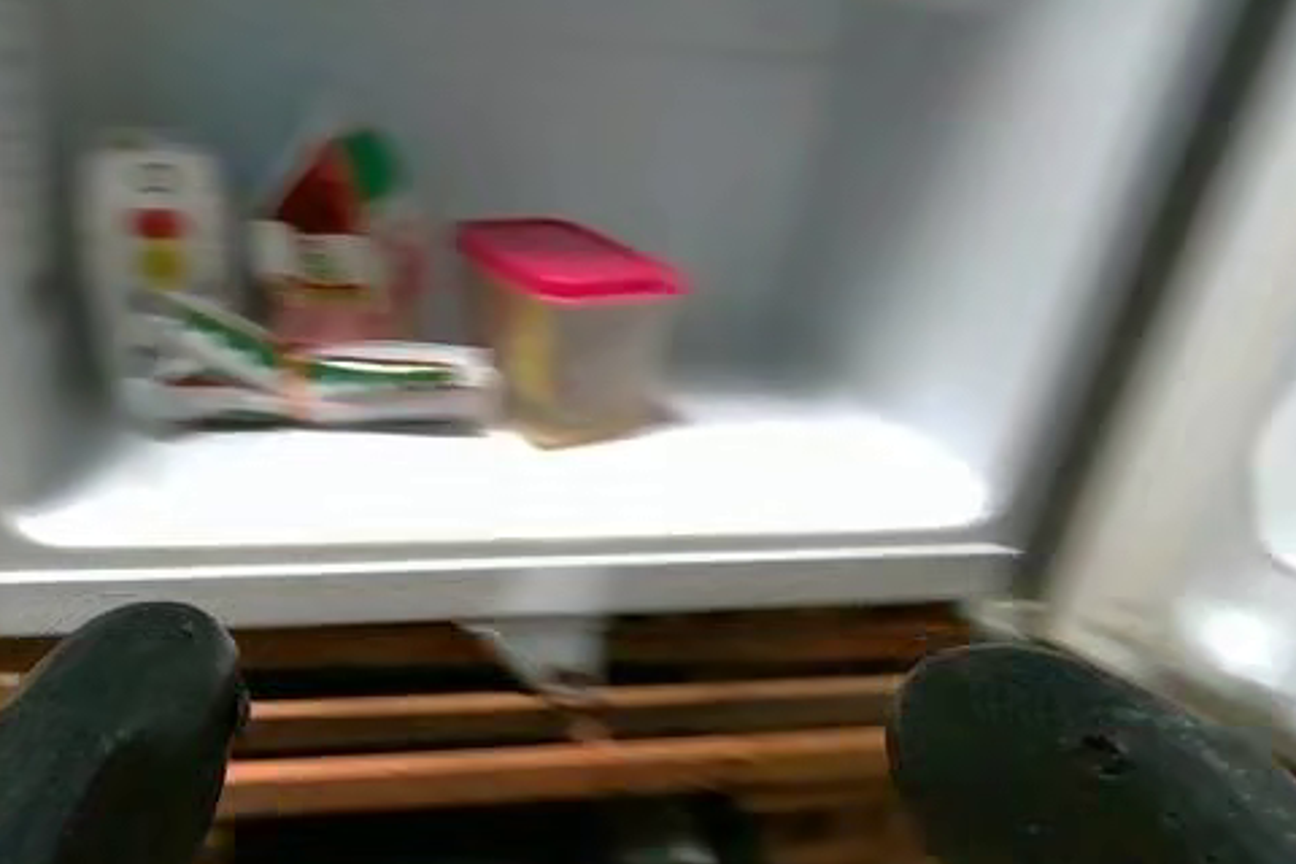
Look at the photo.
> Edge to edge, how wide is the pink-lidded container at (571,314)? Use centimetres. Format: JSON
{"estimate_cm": 7.2}
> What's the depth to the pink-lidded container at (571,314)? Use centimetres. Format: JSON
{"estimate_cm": 40.4}
